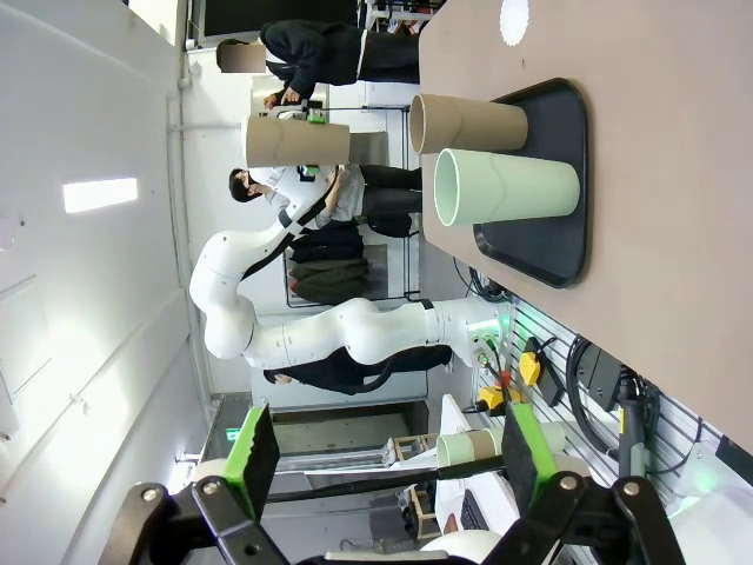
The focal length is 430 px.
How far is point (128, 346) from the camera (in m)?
3.062
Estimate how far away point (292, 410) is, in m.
4.686
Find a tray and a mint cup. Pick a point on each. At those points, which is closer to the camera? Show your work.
Tray: pixel (545, 247), depth ≈ 55.1 cm
Mint cup: pixel (479, 187), depth ≈ 42.5 cm
Depths: 42.5 < 55.1
Closer to the camera: mint cup
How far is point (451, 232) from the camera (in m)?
0.949
